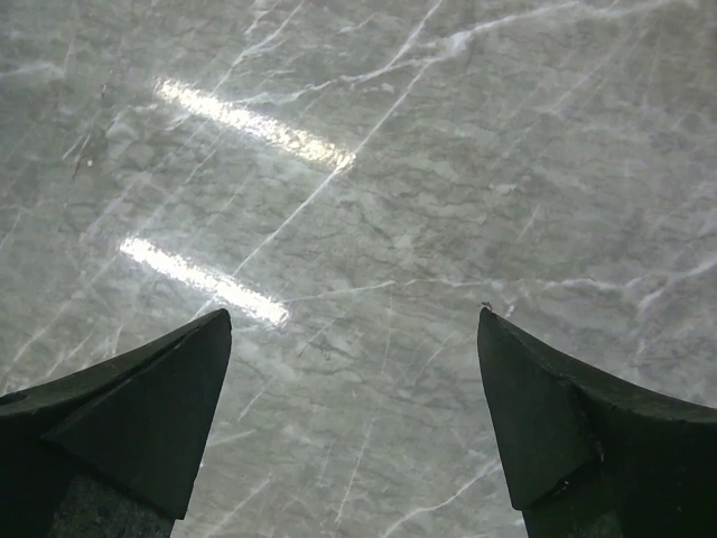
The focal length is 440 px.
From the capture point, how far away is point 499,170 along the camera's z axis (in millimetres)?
300

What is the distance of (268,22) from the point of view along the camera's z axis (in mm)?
309

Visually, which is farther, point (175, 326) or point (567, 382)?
point (175, 326)

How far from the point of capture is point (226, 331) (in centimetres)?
14.8

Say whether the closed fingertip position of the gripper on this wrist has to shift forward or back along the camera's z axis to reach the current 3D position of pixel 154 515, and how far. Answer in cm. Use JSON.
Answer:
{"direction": "back", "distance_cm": 5.1}

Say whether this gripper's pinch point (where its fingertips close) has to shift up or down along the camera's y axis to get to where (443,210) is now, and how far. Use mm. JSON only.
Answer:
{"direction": "up", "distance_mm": 58}

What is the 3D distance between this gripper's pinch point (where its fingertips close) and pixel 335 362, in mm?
181

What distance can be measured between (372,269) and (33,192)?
271 millimetres

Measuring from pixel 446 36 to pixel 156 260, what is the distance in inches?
10.38

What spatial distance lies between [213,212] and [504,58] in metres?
0.230

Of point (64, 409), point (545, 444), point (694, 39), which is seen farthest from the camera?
point (694, 39)

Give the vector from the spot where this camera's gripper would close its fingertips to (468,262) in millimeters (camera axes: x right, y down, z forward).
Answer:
(76, -21, 157)

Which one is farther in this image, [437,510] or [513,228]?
[437,510]

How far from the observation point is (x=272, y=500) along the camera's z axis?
1.101 feet

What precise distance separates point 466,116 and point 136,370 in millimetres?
268

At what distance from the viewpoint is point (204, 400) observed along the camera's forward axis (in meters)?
0.126

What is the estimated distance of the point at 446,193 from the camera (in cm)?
30.5

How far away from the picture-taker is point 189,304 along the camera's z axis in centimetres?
33.1

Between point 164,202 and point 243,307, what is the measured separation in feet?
0.324

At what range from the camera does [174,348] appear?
108mm

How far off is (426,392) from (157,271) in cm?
22.0

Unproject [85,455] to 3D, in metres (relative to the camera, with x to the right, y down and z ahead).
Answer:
(-0.048, 0.032, 0.075)

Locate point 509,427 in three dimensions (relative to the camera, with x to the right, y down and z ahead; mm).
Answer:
(37, 42, 116)

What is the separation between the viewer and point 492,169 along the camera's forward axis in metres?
0.300

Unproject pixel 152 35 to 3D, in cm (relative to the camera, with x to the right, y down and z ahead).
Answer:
(-15.7, -16.9, 31.9)

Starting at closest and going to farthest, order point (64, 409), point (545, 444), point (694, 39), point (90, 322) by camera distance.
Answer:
point (64, 409) → point (545, 444) → point (694, 39) → point (90, 322)

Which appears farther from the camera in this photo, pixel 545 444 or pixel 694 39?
pixel 694 39
